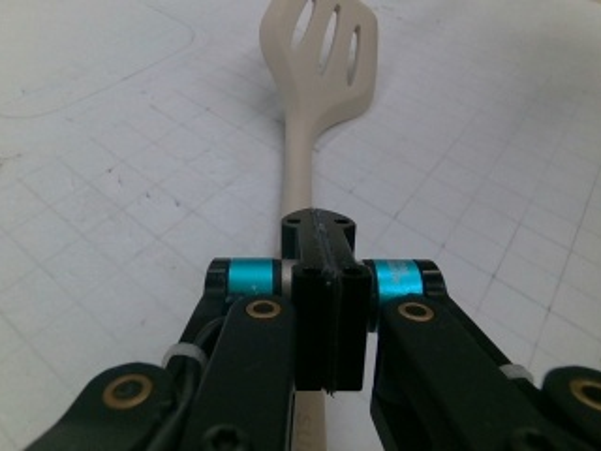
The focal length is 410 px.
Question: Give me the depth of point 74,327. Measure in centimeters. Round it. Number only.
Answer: 14

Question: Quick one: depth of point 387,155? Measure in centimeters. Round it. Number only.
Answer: 22

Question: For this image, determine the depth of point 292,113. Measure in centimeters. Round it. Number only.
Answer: 22

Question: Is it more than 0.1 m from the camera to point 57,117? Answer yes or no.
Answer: yes

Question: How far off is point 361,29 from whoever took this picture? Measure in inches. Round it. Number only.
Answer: 10

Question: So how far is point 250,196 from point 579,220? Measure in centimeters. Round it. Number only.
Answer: 16

